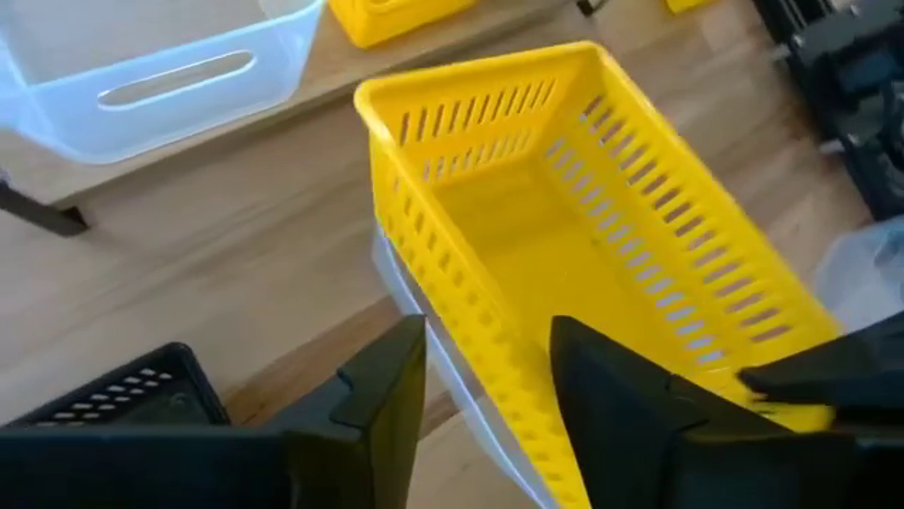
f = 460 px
Does the yellow basket at (557,212) appear on the left or right relative to the tool tip?
Relative to my fingers, the yellow basket at (557,212) is on my right.
How far must the jaws travel forward to reach the level of the yellow basket at (557,212)?
Along the tool axis, the yellow basket at (557,212) sits beyond the tool tip by 5.8 inches.
